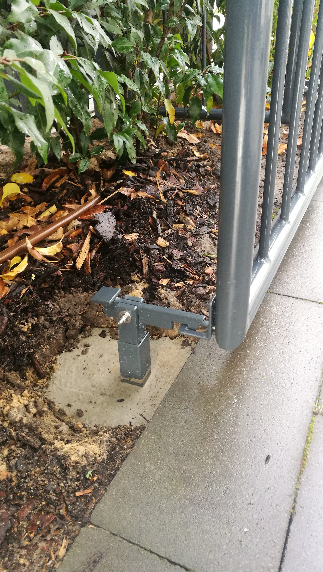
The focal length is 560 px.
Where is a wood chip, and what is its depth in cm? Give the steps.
Location: (83, 251)
Endpoints: (77, 269), (90, 231)
Apparent size = sqrt((90 - 77)**2 + (269 - 231)**2) = 40 px
Real size ~ 8.2 cm
Depth = focal length * real size / apparent size = 560 * 8.2 / 40 = 114.8 cm
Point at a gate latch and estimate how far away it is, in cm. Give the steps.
Location: (138, 332)
Endpoints: (118, 330), (213, 325)
Apparent size = sqrt((213 - 118)**2 + (330 - 325)**2) = 95 px
Real size ~ 15.7 cm
Depth = focal length * real size / apparent size = 560 * 15.7 / 95 = 92.5 cm
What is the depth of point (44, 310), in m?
1.060
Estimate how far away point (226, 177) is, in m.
0.745
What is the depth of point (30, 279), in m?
1.078
